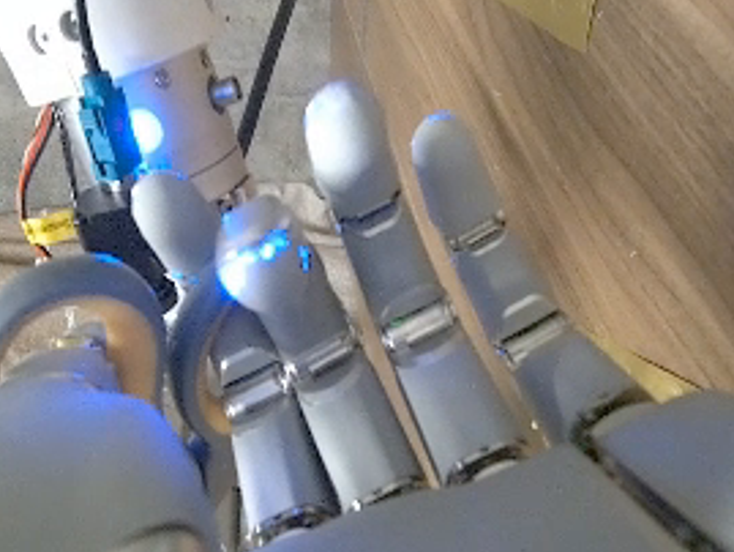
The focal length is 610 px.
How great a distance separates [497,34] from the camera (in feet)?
1.227

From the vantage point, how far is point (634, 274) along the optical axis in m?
0.262

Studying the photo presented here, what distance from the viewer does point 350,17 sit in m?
0.786

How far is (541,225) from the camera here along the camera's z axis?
1.109 feet

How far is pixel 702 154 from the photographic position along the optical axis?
223mm

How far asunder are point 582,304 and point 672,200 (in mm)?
76

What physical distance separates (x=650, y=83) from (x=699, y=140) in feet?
0.112

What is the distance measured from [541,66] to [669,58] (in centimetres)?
9.7

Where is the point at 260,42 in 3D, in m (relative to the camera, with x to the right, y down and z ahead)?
(-0.164, -0.317, 0.931)

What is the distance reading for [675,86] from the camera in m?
0.233

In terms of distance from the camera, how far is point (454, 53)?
1.464 feet

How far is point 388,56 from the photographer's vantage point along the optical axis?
2.033ft

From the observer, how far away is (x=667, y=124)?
238 mm

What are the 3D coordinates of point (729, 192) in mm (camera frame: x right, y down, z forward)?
(115, -23, 211)

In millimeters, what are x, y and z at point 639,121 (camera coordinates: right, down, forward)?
(104, -53, 254)
